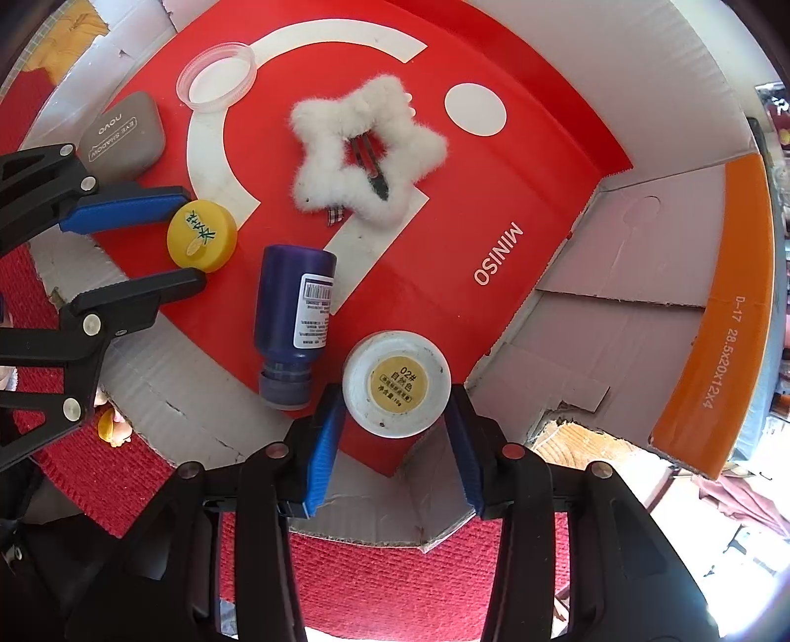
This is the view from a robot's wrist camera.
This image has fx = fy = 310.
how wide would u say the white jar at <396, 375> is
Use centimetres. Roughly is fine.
3 cm.

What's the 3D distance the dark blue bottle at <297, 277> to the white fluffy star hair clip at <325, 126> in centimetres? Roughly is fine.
6 cm.

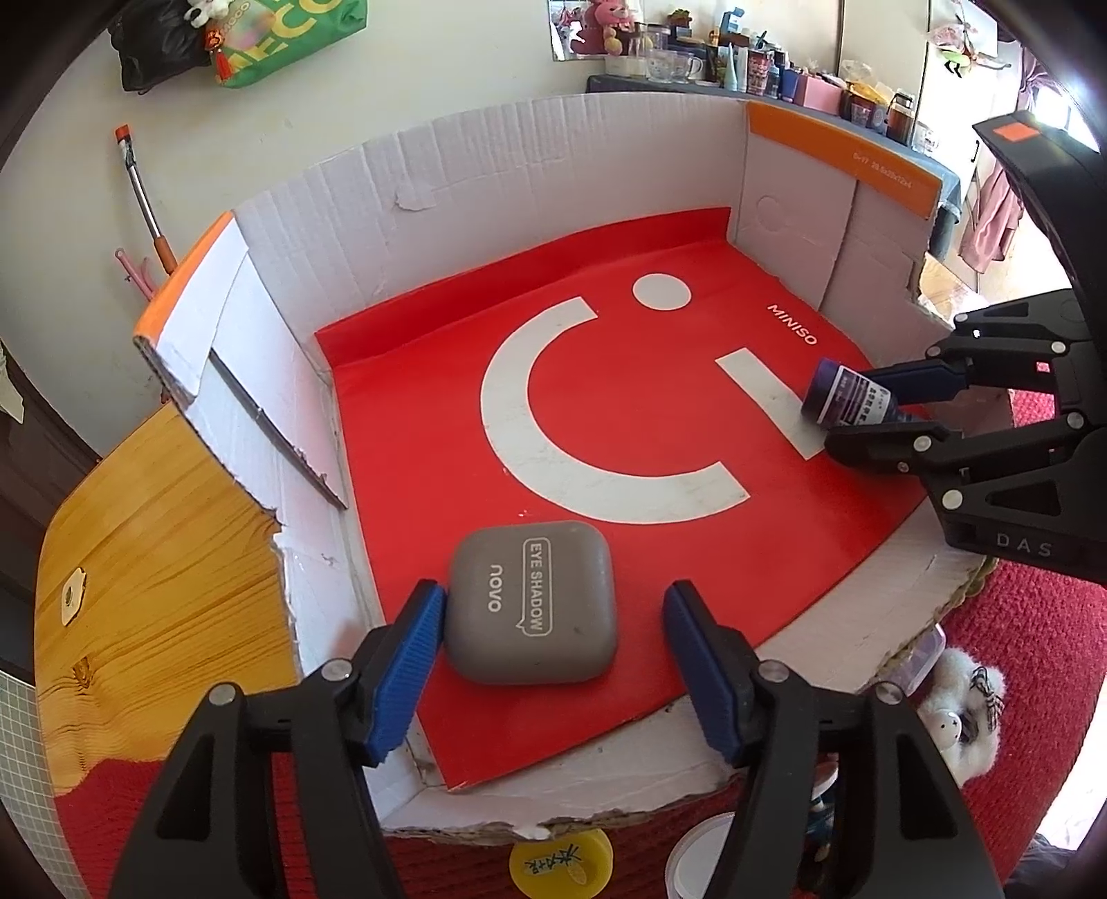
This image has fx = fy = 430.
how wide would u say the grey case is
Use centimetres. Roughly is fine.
5 cm.

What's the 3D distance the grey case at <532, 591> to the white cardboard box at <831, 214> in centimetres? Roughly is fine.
23 cm.

